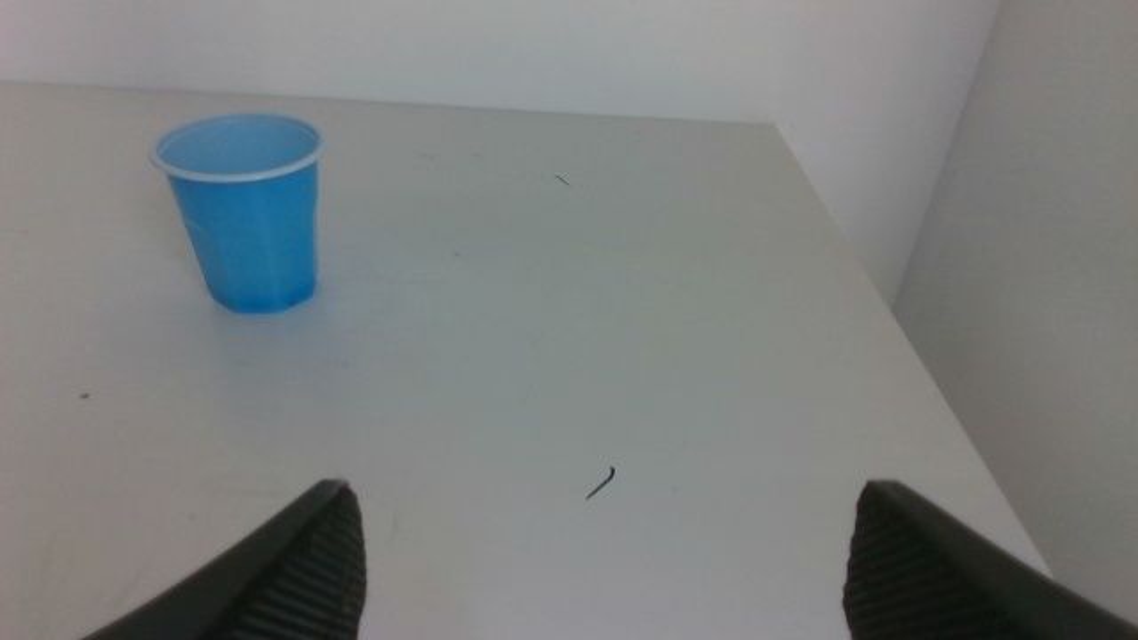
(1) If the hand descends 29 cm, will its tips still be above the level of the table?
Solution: no
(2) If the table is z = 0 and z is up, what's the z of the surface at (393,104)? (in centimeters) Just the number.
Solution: 0.0
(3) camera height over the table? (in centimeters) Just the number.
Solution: 22.1
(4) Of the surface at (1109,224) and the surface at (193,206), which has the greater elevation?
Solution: surface at (193,206)
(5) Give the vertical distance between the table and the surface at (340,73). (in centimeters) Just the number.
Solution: 1.9
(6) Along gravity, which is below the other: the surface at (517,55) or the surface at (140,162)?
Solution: surface at (140,162)
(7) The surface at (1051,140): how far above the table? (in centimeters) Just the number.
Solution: 4.2
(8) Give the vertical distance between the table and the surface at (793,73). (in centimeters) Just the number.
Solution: 3.9
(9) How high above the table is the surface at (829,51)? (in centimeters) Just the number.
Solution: 5.7
